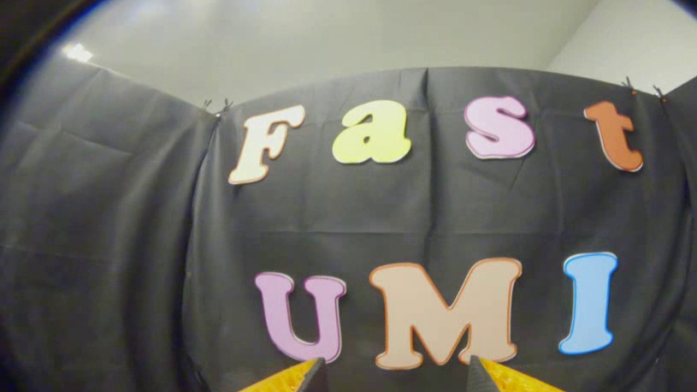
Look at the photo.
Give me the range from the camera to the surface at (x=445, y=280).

Around 64 cm

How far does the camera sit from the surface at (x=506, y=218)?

Around 63 cm

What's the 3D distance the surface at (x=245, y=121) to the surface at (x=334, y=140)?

Around 49 cm

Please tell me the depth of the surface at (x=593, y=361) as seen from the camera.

Around 40 cm

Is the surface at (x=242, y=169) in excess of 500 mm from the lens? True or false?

True

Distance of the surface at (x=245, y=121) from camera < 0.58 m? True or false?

False

